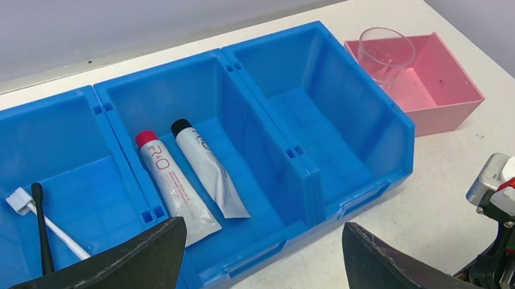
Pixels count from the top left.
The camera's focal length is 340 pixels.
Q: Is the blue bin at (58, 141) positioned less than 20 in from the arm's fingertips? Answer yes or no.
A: yes
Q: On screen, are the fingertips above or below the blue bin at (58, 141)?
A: In the shot, the fingertips are below the blue bin at (58, 141).
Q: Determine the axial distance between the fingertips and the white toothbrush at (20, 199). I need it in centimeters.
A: 14.4 cm forward.
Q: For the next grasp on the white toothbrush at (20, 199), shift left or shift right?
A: The answer is left.
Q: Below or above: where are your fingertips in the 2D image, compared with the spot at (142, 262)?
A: In the 2D image, the fingertips are above the spot at (142, 262).
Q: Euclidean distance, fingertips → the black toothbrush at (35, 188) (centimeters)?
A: About 35.6 cm straight-line.
